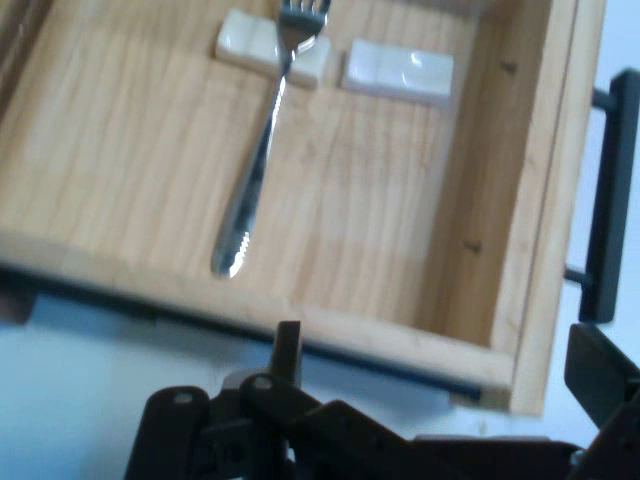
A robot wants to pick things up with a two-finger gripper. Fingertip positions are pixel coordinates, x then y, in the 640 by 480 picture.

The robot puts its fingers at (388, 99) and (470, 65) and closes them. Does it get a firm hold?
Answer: No

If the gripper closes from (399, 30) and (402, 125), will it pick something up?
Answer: Yes

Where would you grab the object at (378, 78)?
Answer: [[392, 111], [399, 42]]

